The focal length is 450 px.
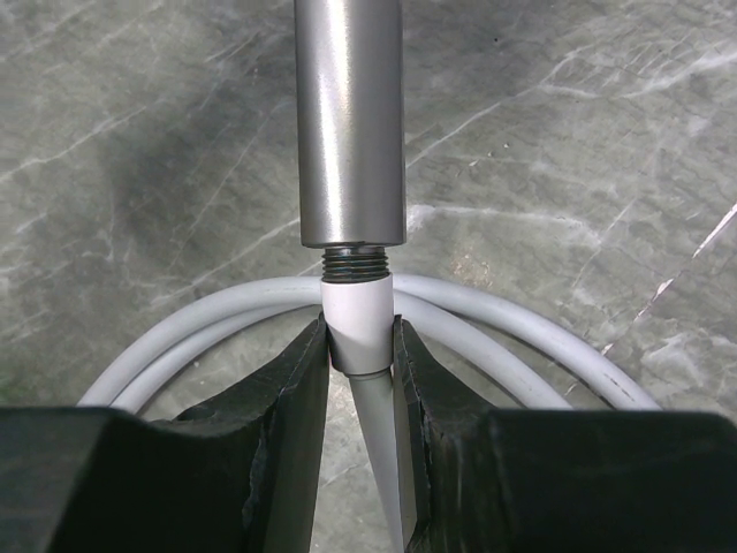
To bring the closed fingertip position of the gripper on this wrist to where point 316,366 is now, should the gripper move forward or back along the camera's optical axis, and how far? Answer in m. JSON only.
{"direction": "back", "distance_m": 0.034}

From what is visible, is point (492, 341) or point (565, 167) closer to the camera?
point (492, 341)

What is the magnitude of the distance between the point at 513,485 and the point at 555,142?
0.232 metres

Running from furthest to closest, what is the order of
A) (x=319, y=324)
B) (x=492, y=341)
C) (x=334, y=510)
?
1. (x=334, y=510)
2. (x=492, y=341)
3. (x=319, y=324)

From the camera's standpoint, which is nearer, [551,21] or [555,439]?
[555,439]

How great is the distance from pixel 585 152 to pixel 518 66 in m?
0.061

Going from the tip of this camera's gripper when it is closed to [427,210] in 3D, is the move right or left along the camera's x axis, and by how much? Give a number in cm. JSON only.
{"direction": "right", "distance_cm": 3.2}

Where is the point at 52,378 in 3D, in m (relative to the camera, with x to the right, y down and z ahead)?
(-0.201, 0.065, 0.277)

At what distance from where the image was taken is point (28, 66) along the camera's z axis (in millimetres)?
331

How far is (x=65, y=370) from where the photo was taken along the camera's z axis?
0.907 feet

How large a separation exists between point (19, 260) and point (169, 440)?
1.118ft

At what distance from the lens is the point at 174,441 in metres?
0.043

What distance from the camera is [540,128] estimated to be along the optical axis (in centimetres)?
23.4

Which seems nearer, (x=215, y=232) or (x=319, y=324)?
(x=319, y=324)

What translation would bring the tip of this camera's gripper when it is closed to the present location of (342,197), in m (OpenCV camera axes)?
(-0.004, -0.040, -0.023)

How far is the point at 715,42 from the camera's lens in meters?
0.222

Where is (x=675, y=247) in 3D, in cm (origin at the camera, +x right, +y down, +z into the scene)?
(13.9, -1.3, 21.0)

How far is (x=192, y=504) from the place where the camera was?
0.164 ft

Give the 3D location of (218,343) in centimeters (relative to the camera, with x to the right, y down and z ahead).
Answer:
(-9.0, 4.0, 25.6)

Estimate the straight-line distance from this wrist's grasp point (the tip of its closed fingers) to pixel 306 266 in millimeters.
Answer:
109

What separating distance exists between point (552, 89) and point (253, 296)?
0.189 meters

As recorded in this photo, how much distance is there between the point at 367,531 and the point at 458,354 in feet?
0.317

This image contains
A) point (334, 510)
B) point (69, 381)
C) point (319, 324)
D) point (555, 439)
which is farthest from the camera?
point (69, 381)

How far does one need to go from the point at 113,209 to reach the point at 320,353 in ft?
0.775

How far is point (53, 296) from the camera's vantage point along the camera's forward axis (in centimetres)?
28.9

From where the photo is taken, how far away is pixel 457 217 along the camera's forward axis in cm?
23.6

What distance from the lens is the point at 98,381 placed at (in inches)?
9.62
